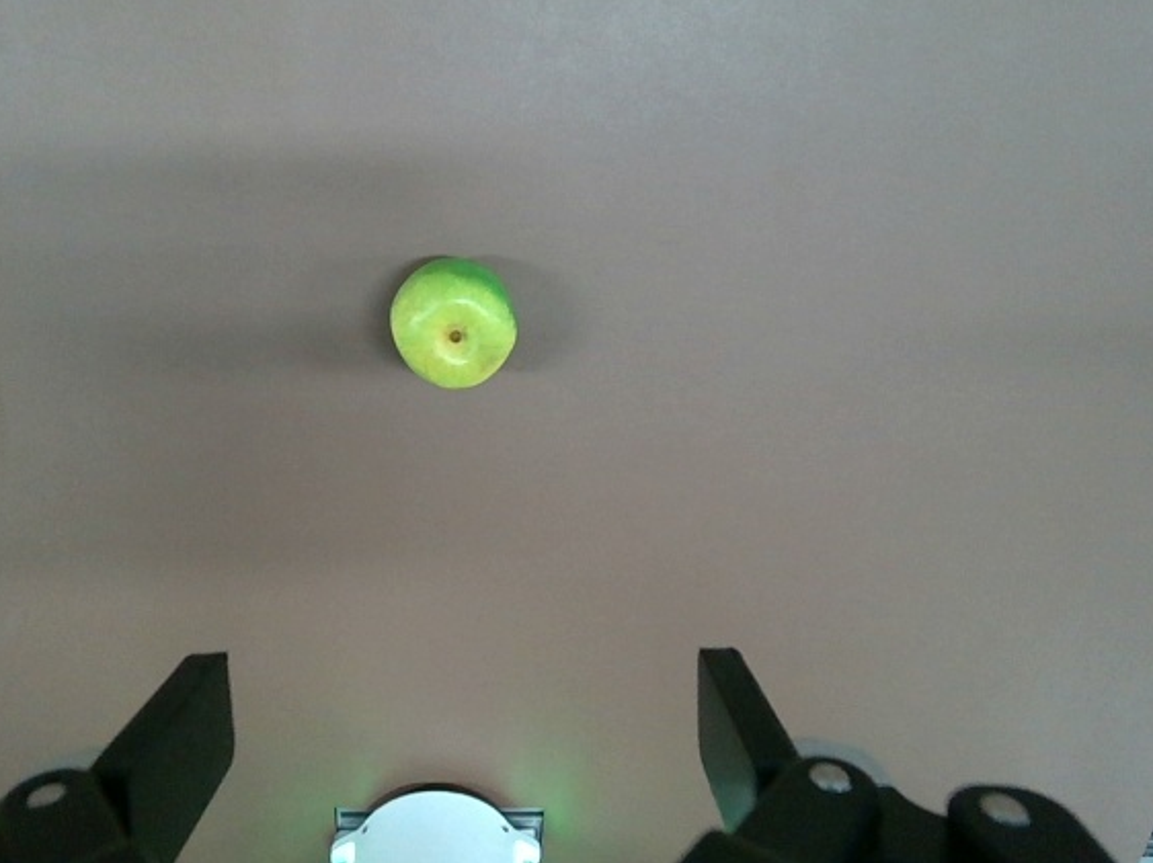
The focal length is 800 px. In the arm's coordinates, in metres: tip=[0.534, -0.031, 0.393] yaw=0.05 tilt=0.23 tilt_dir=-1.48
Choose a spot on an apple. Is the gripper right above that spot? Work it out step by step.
Apple: at (454, 322)
Spot straight below the gripper: (488, 283)
Gap right in the picture ≈ -0.021 m
Gap up in the picture ≈ -0.020 m
Picture right, in the arm's axes = (cos(yaw), sin(yaw)) = (cos(0.05), sin(0.05)) = (0.999, 0.050)
Picture up, in the arm's axes = (-sin(yaw), cos(yaw)) = (-0.050, 0.999)
Move = gap right × picture right + gap up × picture up = -0.021 × (0.999, 0.050) + (-0.020) × (-0.050, 0.999) = (-0.020, -0.021) m
New position = tip + move = (0.534, -0.031) + (-0.020, -0.021) = (0.514, -0.052) m
Distance to move = √((-0.020)² + (-0.021)²) = 0.029 m
Lined up (within 0.02 m)? 0.029 ≥ 0.02, so no
